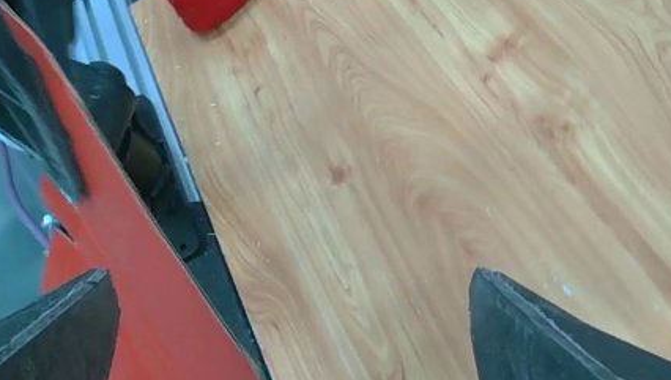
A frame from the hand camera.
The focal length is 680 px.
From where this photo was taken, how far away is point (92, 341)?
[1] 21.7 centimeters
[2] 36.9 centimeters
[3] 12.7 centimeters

3

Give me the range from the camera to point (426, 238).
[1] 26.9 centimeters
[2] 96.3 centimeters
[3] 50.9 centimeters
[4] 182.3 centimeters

3

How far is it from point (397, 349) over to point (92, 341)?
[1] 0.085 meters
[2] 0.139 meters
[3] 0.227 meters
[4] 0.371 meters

4

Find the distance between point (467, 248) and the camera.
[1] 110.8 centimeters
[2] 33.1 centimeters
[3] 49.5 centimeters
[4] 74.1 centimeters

3

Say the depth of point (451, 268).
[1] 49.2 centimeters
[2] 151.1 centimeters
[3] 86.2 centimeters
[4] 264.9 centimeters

1

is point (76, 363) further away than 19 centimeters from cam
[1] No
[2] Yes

1

